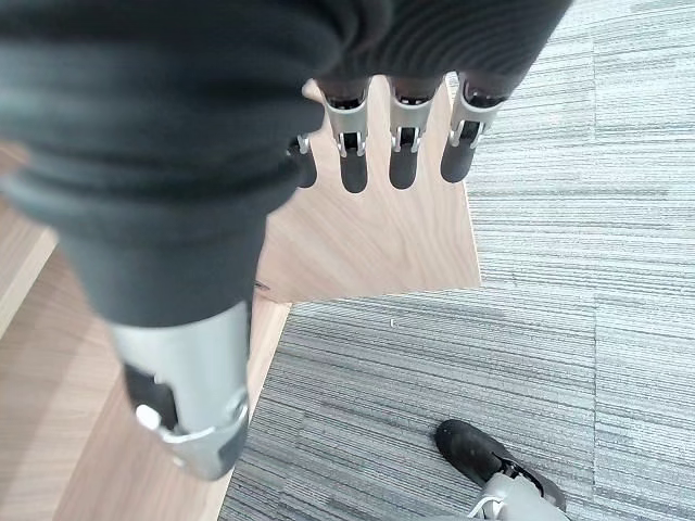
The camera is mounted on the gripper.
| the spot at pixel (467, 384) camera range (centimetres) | 56.2 |
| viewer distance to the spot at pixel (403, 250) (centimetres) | 54.0 |
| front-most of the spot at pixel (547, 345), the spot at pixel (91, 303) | spot at pixel (91, 303) |
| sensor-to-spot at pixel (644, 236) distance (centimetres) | 56.5 |
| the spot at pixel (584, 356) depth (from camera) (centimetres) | 52.1 |
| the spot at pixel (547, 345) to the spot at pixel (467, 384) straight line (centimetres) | 13.9 |
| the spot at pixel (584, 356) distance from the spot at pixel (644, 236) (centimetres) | 23.4 |
